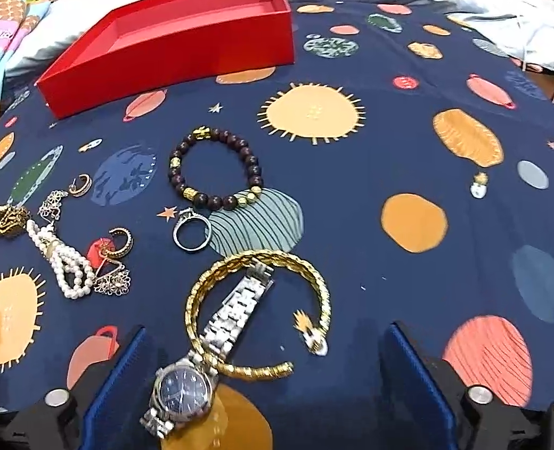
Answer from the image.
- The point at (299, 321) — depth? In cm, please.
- 13.1 centimeters
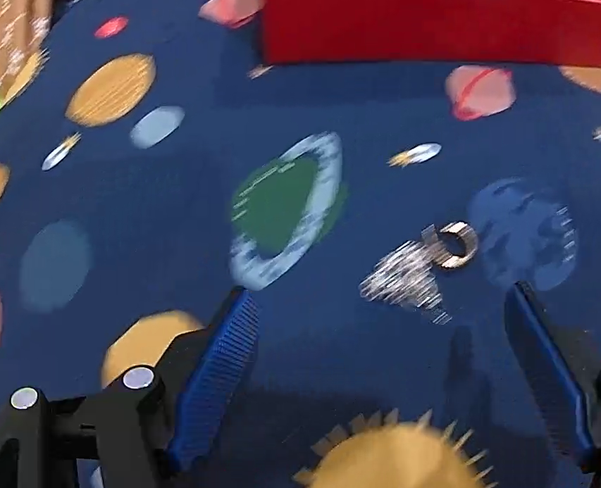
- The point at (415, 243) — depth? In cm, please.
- 16.5 centimeters
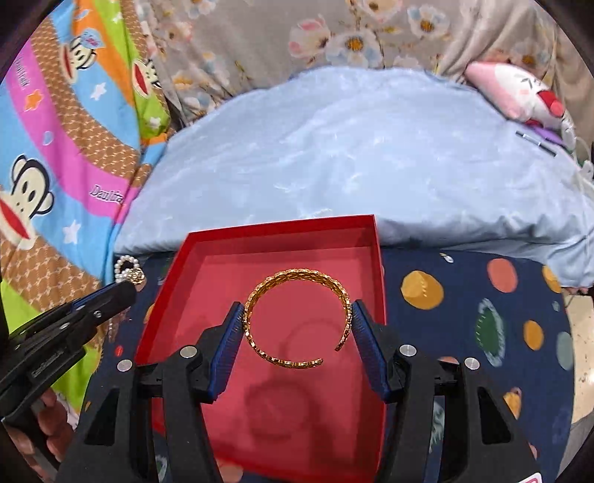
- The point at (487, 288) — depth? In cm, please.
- 18.7 centimeters
